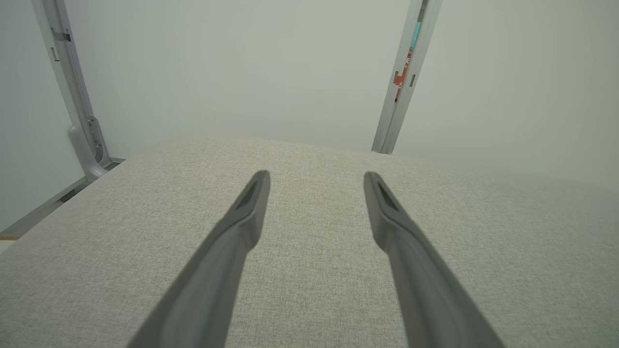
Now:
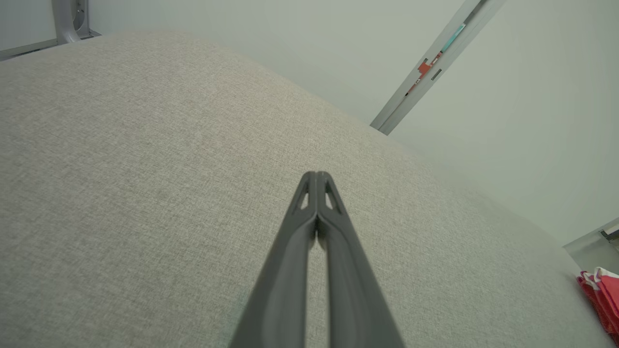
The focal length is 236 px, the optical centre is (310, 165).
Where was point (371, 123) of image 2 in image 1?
[372, 148]
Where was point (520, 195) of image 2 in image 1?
[553, 155]
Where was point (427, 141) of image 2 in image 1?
[433, 140]
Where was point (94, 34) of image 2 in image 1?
[114, 160]
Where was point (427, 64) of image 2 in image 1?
[400, 75]
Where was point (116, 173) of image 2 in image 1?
[147, 282]
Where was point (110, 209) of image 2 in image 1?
[148, 316]
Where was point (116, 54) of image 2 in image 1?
[129, 180]
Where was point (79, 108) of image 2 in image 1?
[109, 237]
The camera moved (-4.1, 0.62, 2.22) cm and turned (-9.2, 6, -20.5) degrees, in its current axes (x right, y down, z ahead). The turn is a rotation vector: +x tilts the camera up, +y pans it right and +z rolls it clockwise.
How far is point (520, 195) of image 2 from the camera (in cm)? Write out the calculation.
Match in image 1: (553, 155)
Lens distortion: too large to triangulate
Depth ≈ 85.1 cm
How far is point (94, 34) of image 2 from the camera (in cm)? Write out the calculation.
Match in image 1: (114, 160)
Lens distortion: too large to triangulate
Depth ≈ 75.3 cm
